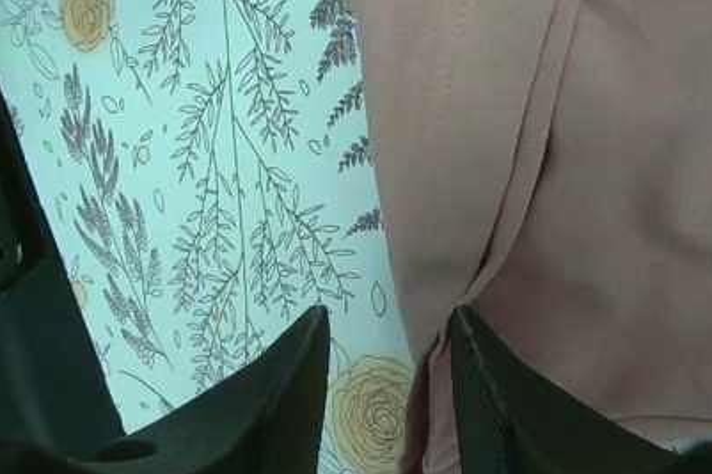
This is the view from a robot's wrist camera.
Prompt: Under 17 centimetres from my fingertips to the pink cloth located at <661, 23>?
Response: yes

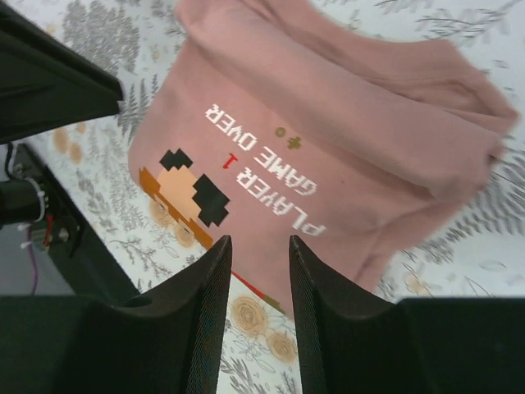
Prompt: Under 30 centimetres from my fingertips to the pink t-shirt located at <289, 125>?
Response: yes

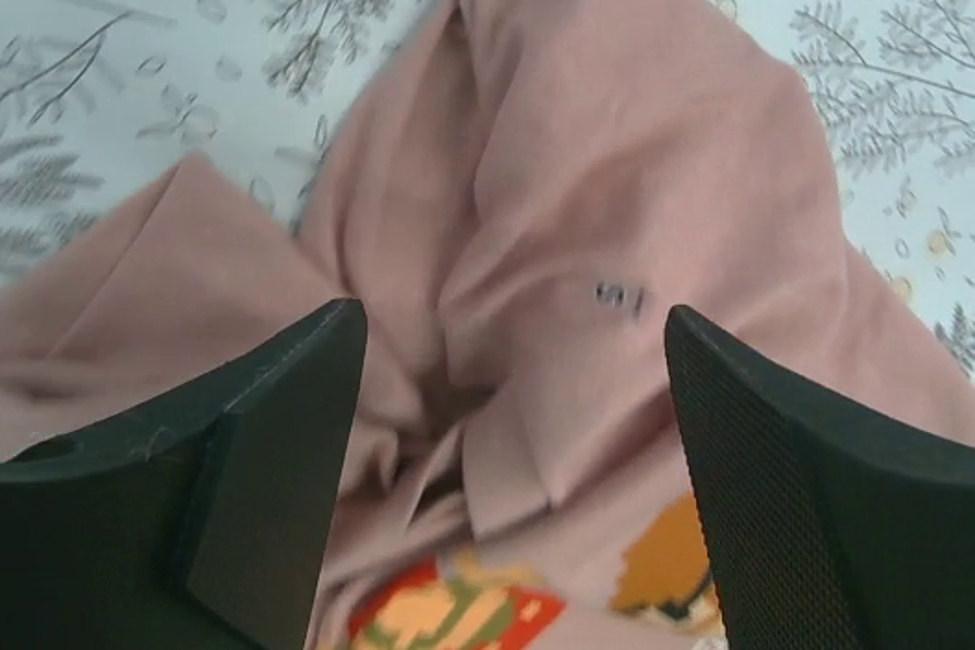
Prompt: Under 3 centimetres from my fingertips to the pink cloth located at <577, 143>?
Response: no

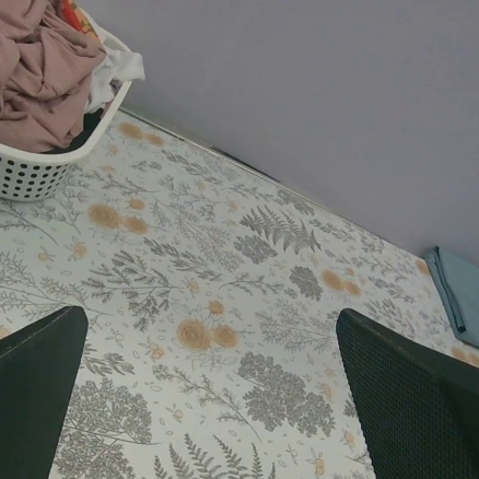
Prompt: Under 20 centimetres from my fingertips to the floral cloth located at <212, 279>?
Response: no

